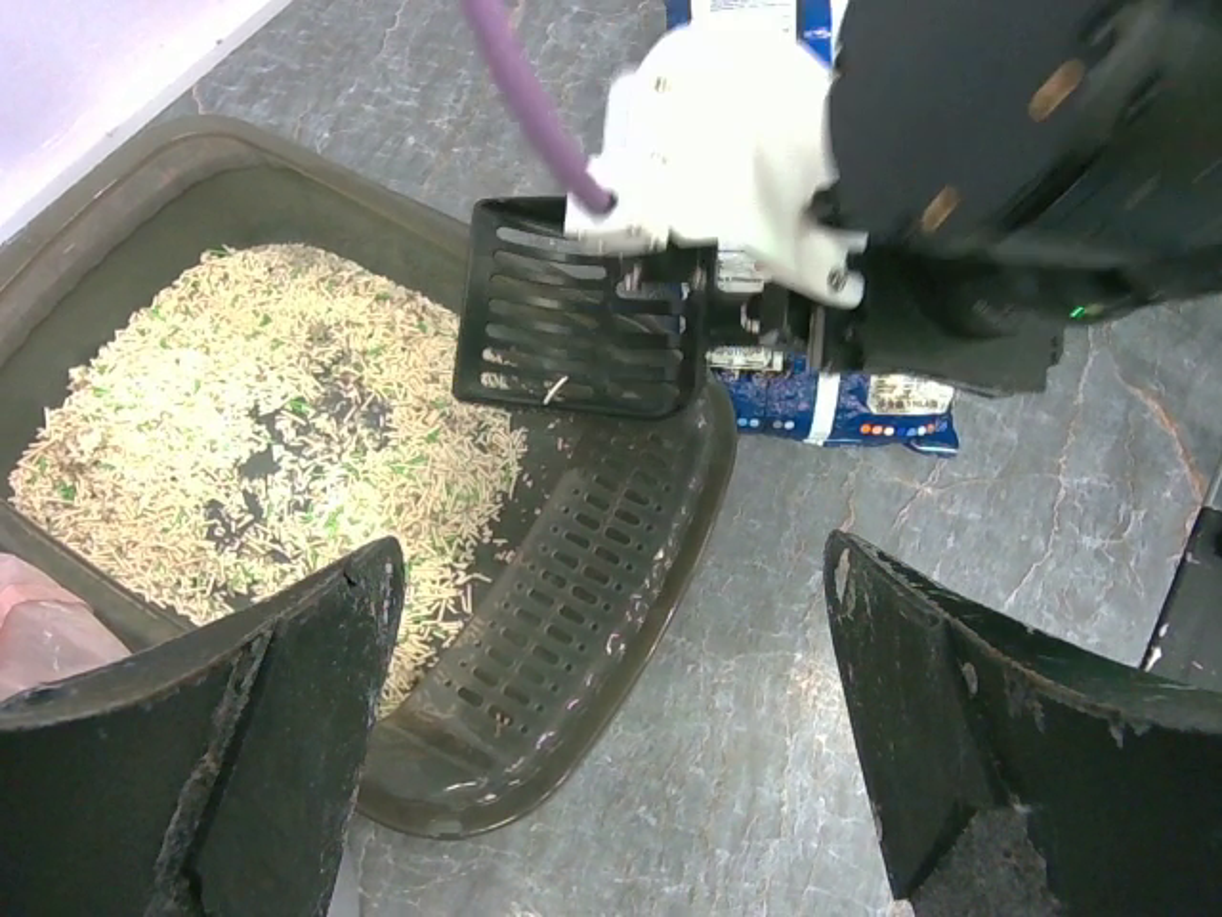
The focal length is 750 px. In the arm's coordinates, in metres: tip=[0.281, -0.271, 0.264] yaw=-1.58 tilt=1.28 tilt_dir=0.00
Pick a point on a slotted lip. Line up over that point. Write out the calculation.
Slotted lip: at (554, 593)
Going straight down, the gripper lands at: (626, 678)
Offset right in the picture ≈ -0.030 m
Offset up in the picture ≈ 0.036 m
Picture right, in the arm's axes = (cos(yaw), sin(yaw)) = (cos(-1.58), sin(-1.58)) = (-0.009, -1.000)
Picture up, in the arm's axes = (-sin(yaw), cos(yaw)) = (1.000, -0.009)
Move = offset right · picture right + offset up · picture up = -0.030 · (-0.009, -1.000) + 0.036 · (1.000, -0.009) = (0.036, 0.030) m
Goal = tip + move = (0.281, -0.271) + (0.036, 0.030) = (0.317, -0.241) m
Length of the move = √(0.036² + 0.030²) = 0.047 m
Already lined up (within 0.02 m)? 0.047 ≥ 0.02, so no
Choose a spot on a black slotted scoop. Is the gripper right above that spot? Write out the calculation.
Black slotted scoop: at (573, 316)
Going straight down, the gripper lands at: (626, 678)
Offset right in the picture ≈ -0.021 m
Offset up in the picture ≈ 0.152 m
Picture right, in the arm's axes = (cos(yaw), sin(yaw)) = (cos(-1.58), sin(-1.58)) = (-0.009, -1.000)
Picture up, in the arm's axes = (-sin(yaw), cos(yaw)) = (1.000, -0.009)
Move = offset right · picture right + offset up · picture up = -0.021 · (-0.009, -1.000) + 0.152 · (1.000, -0.009) = (0.152, 0.020) m
Goal = tip + move = (0.281, -0.271) + (0.152, 0.020) = (0.433, -0.251) m
Length of the move = √(0.152² + 0.020²) = 0.153 m
Lined up (within 0.02 m)? 0.153 ≥ 0.02, so no
